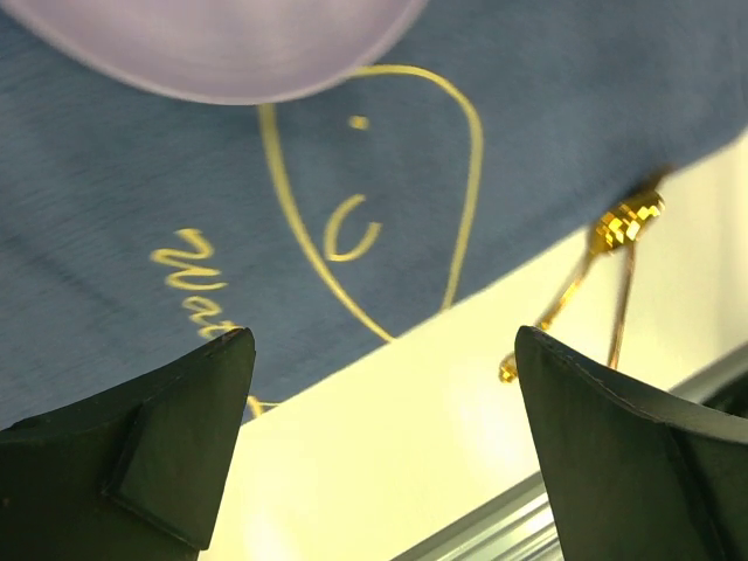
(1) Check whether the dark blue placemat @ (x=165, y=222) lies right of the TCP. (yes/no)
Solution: no
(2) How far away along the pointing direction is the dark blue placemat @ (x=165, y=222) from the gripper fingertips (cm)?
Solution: 8.0 cm
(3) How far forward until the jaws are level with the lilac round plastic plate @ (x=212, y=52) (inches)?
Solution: 4.9 in
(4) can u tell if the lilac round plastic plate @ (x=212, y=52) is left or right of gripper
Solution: left
